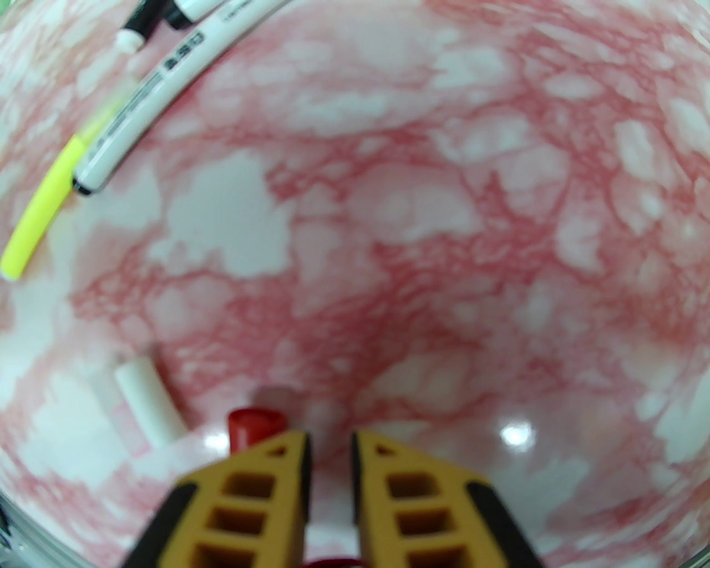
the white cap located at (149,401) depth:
10 cm
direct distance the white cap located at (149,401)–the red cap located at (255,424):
4 cm
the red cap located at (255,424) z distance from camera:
10 cm
